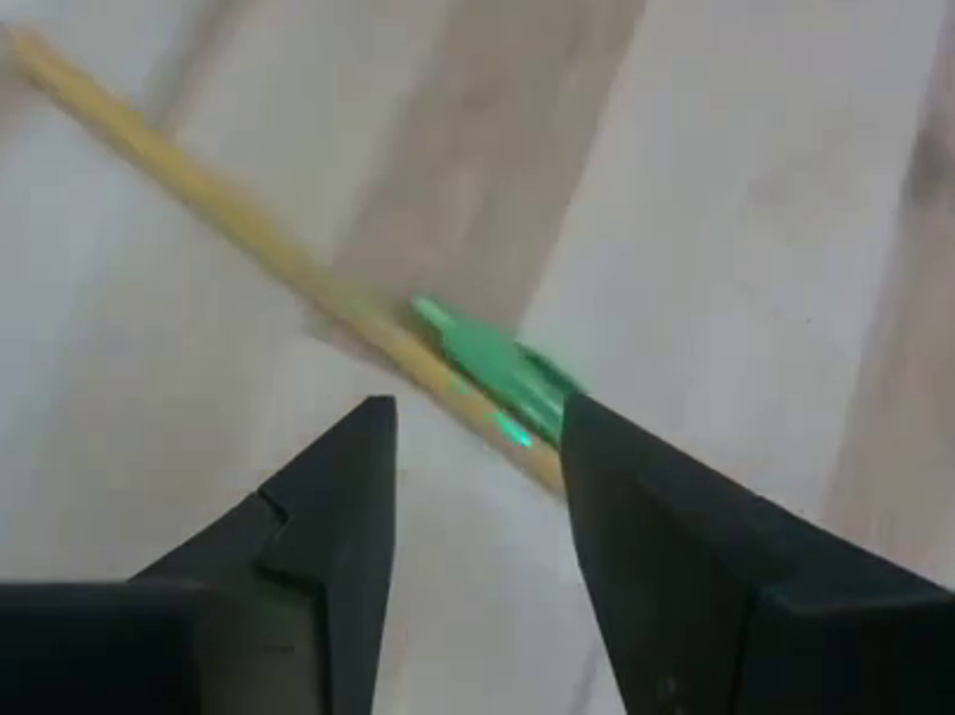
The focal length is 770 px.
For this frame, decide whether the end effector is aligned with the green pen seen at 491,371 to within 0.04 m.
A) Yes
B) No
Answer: A) Yes
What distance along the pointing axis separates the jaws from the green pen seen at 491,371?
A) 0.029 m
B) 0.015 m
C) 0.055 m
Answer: C) 0.055 m
